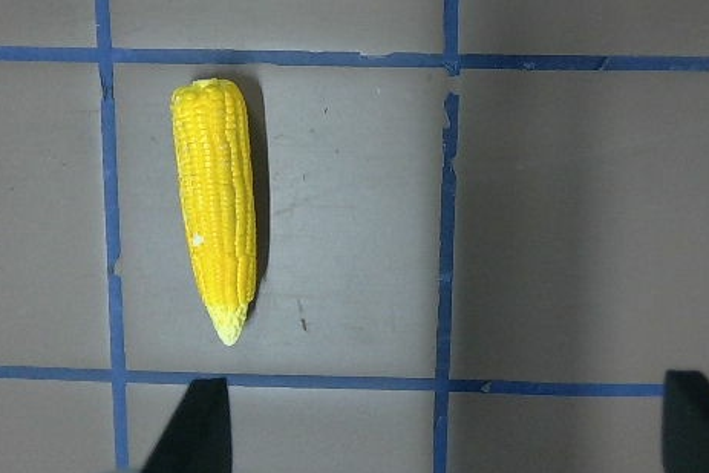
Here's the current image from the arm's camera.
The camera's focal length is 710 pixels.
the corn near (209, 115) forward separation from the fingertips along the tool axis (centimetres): 30.1
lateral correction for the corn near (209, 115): left
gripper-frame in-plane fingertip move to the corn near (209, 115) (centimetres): 12.8 to the left, 3.8 up
